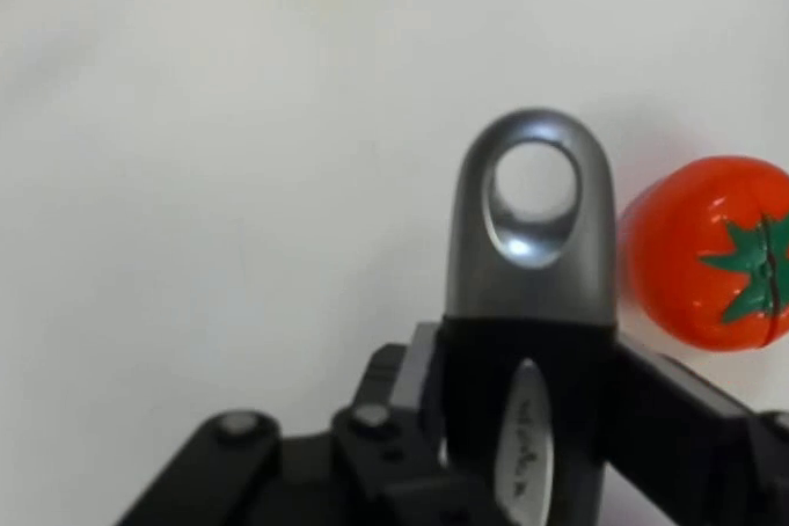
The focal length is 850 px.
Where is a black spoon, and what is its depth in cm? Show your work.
Location: (532, 286)
Edge pixels: (442, 324), (615, 339)
Span in pixels = √((615 - 442)² + (339 - 324)²) = 174 px
Actual span ≈ 3.2 cm
Distance from the camera = focal length · actual span / span in pixels = 850 · 3.2 / 174 = 15.6 cm
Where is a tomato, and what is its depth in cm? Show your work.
Location: (724, 254)
Edge pixels: (719, 156), (728, 352)
Span in pixels = √((728 - 719)² + (352 - 156)²) = 196 px
Actual span ≈ 5.7 cm
Distance from the camera = focal length · actual span / span in pixels = 850 · 5.7 / 196 = 24.7 cm
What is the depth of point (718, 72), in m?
0.276
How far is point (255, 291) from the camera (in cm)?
25.9
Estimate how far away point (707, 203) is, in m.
0.240
